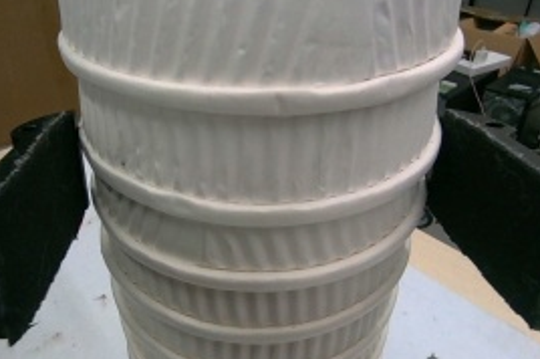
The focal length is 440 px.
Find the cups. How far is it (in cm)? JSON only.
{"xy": [258, 120], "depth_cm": 5.7}
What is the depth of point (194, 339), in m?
0.082
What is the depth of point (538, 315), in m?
0.074
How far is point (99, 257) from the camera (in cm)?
45.0
